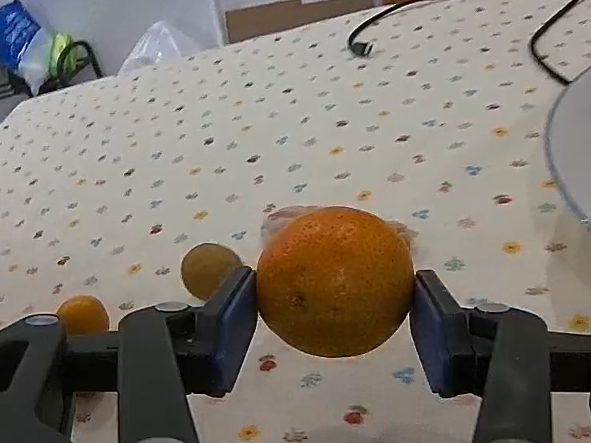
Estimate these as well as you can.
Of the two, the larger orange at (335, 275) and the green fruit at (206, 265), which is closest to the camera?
The larger orange

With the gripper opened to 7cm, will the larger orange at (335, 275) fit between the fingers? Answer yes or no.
Yes

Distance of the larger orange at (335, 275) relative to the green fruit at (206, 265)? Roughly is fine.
Approximately 0.13m

